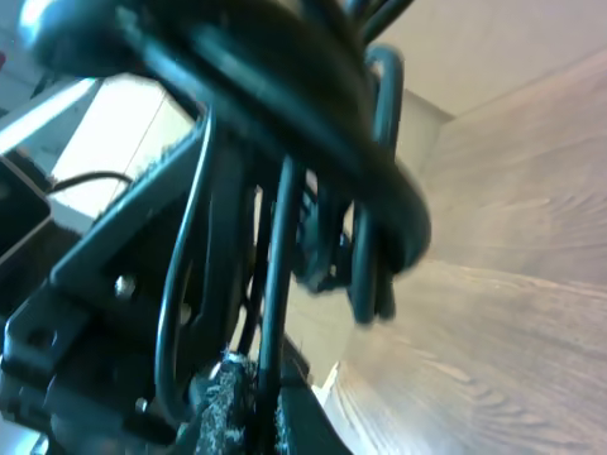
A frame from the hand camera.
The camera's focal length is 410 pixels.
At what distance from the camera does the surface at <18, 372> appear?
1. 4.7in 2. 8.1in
1
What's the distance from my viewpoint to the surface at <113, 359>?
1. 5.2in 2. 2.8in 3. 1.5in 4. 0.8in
1
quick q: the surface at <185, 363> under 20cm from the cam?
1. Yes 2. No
1
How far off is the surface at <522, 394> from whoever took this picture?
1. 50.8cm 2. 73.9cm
1
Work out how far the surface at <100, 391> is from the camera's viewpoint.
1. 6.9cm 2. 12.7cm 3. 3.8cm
2
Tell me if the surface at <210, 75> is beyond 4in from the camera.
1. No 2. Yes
1
